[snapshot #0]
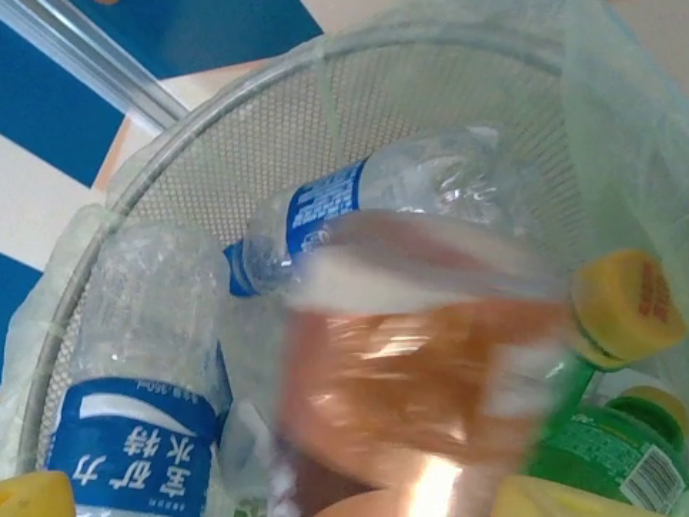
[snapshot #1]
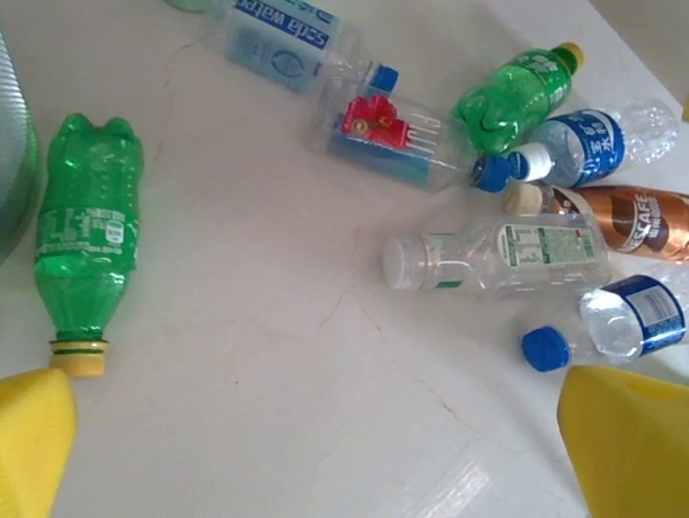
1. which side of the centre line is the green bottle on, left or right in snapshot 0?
right
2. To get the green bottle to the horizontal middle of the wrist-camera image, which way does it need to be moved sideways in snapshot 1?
right
